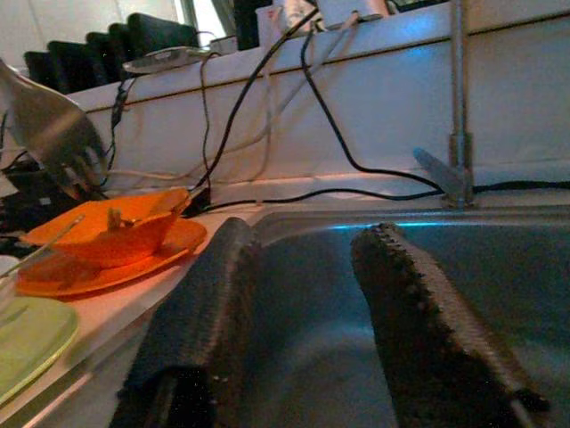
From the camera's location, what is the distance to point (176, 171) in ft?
2.050

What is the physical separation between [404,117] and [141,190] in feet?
1.585

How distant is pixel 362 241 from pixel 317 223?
0.368 metres

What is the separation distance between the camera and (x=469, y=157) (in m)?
0.406

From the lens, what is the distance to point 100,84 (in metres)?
0.703

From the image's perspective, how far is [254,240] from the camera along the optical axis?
0.298 ft

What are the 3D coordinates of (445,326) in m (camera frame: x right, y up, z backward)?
(0.028, -0.020, -0.061)

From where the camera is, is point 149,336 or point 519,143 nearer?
point 149,336

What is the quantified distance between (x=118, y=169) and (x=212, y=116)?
0.827 ft

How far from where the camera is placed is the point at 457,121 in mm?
400

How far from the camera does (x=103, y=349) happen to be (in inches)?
10.70

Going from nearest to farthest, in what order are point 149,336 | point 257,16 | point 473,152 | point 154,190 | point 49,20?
point 149,336, point 473,152, point 257,16, point 154,190, point 49,20

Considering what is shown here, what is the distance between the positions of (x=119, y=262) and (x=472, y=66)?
0.465m

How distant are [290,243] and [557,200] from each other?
0.306 meters

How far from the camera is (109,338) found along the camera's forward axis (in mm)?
285

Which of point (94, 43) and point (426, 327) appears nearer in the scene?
point (426, 327)

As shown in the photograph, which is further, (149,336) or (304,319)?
(304,319)

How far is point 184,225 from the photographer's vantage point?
1.609 ft

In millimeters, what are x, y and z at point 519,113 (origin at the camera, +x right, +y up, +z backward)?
(274, 112, -413)

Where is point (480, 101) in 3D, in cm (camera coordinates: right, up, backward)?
(23.3, 12.9, -42.2)

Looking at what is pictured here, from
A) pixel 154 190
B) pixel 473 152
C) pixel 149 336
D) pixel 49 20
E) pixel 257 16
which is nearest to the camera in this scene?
pixel 149 336

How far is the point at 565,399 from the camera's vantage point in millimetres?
350

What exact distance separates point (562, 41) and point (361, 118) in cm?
22.3
